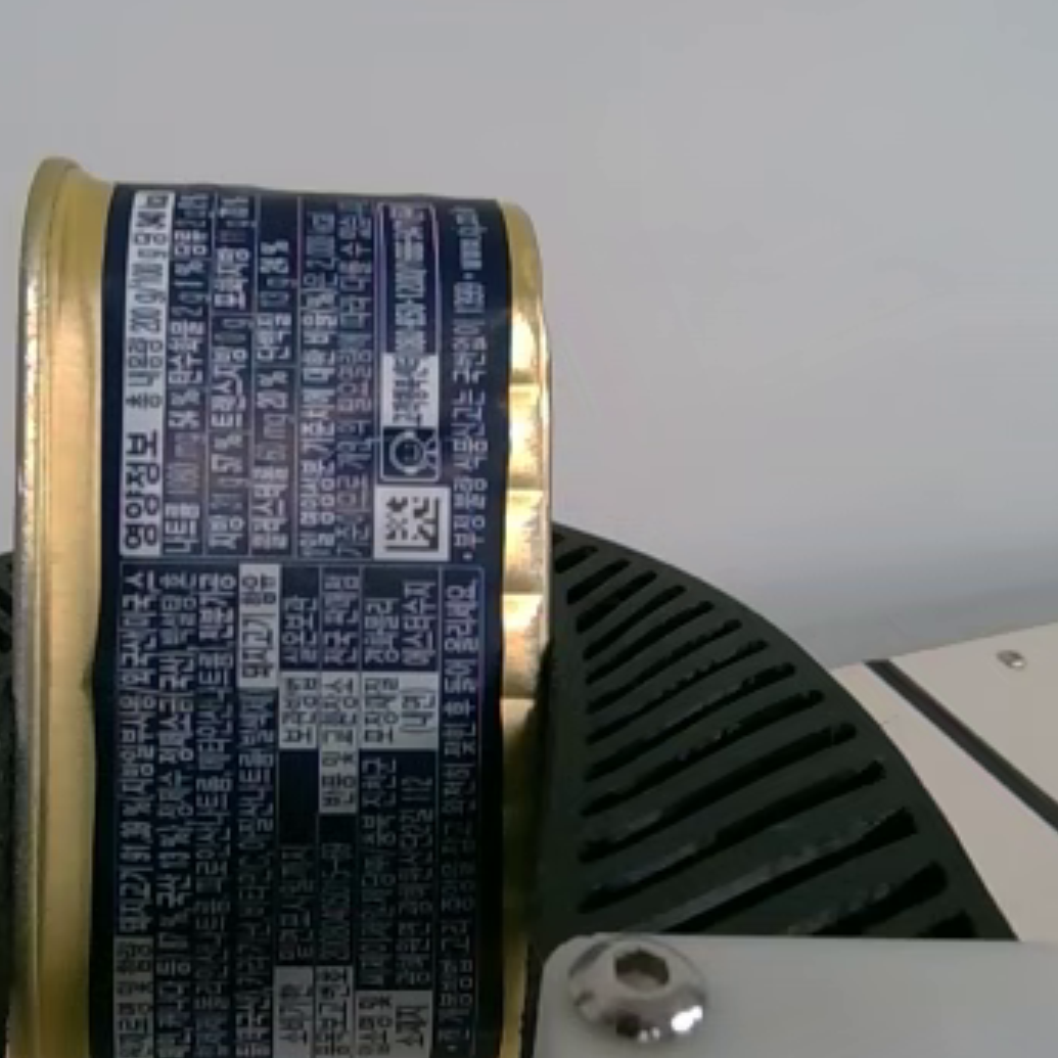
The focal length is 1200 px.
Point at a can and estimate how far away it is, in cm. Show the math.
Position in the image: (286, 394)
Endpoints: (17, 638), (544, 647)
Size in the image = sqrt((544 - 17)**2 + (647 - 638)**2) = 527 px
Real size ~ 4.5 cm
Depth = focal length * real size / size in the image = 1200 * 4.5 / 527 = 10.2 cm
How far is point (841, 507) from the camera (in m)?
0.652
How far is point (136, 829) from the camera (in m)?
0.102
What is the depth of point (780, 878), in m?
0.085
